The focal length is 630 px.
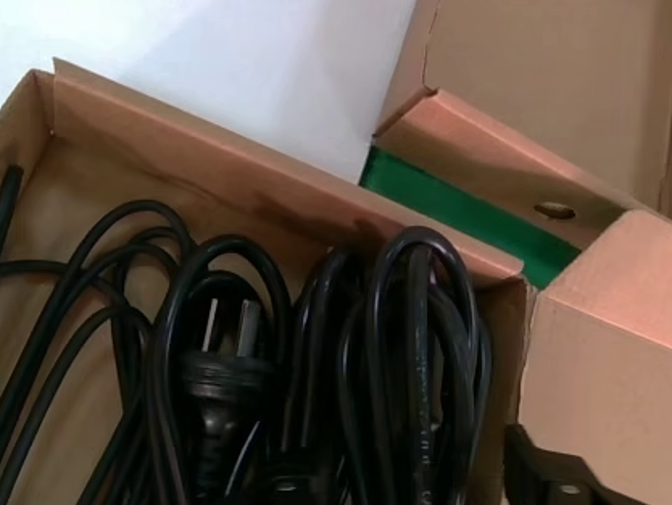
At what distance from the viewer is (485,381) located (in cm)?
22.2

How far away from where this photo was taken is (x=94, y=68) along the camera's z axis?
260 millimetres

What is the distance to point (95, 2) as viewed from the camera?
0.27m

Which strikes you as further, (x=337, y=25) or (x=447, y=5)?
(x=447, y=5)

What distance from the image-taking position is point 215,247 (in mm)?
226

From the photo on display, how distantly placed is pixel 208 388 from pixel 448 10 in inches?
9.05

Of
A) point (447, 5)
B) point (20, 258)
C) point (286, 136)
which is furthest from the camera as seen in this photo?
point (447, 5)

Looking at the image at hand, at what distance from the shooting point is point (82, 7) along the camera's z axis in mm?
264

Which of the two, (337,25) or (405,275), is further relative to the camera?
(337,25)

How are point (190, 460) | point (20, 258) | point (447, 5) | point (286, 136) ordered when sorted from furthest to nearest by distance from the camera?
point (447, 5)
point (286, 136)
point (20, 258)
point (190, 460)

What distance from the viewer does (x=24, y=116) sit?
21.1 cm

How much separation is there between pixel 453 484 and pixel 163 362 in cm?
10.1

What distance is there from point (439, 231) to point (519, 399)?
0.223 feet

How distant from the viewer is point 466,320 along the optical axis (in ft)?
0.73

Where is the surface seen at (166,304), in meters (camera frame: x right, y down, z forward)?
(-0.053, 0.016, 0.210)

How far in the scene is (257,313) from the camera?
0.727 feet

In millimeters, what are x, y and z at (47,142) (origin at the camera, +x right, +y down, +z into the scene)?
(-104, -40, 239)

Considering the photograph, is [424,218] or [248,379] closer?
[248,379]

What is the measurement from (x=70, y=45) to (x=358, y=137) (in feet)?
0.41

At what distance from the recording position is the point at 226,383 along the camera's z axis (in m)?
0.20

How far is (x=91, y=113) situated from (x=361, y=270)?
107 millimetres

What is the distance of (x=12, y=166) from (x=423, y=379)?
0.15 m

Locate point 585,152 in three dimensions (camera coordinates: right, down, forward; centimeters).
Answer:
(13.8, -5.5, 33.4)
